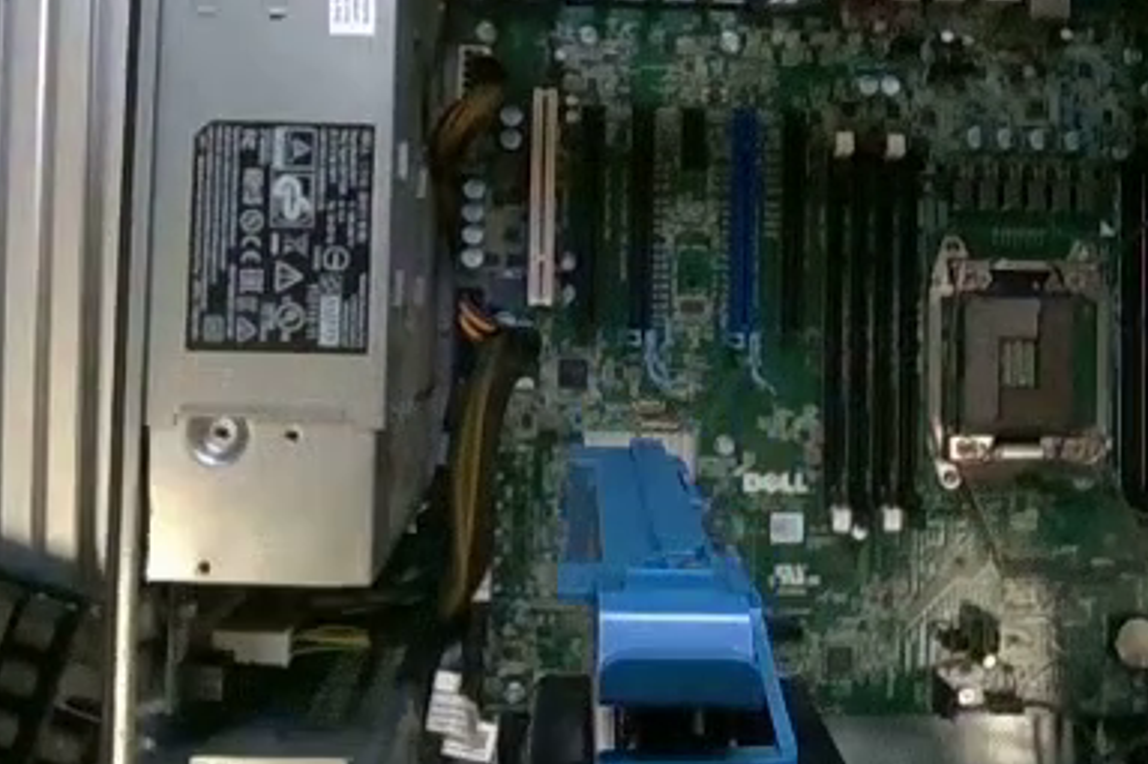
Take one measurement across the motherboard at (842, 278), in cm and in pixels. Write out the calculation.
Actual span ≈ 29.0 cm
Opposite edges: (842, 1), (842, 711)
Span in pixels = 711 − 1 = 710 px
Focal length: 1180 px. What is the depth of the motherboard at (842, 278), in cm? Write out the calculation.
Depth = focal length × actual span / span in pixels = 1180 × 29.0 / 710 = 48.2 cm
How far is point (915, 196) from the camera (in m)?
0.48
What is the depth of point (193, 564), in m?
0.32
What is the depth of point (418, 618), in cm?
40.4
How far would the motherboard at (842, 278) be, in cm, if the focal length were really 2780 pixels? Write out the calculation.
Depth = focal length × actual span / span in pixels = 2780 × 29.0 / 710 = 113.5 cm
